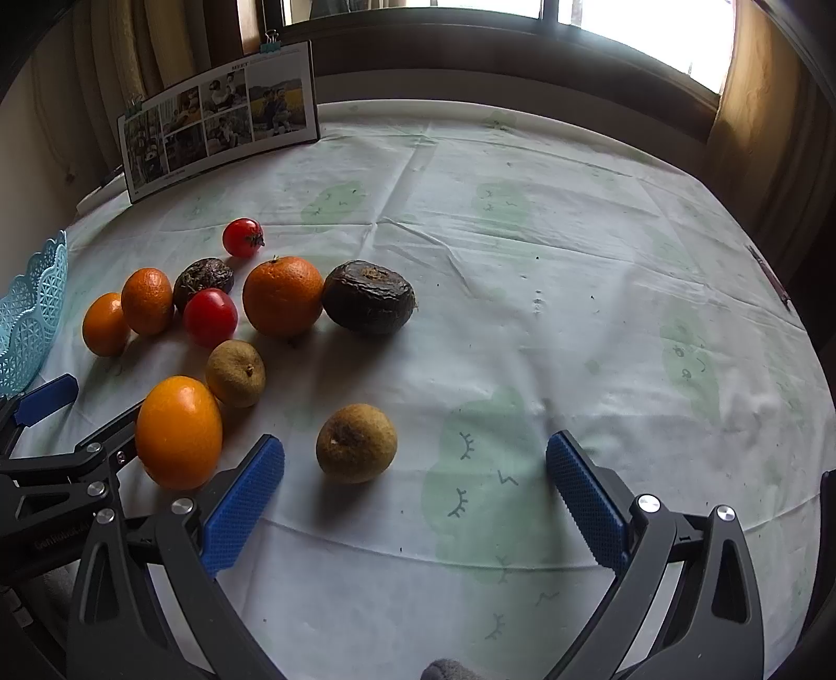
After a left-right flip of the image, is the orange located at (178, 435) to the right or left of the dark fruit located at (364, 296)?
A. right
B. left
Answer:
A. right
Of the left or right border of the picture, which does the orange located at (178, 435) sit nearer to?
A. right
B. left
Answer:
B. left
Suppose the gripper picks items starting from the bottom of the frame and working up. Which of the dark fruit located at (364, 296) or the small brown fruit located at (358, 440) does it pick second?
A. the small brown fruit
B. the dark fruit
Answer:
B. the dark fruit
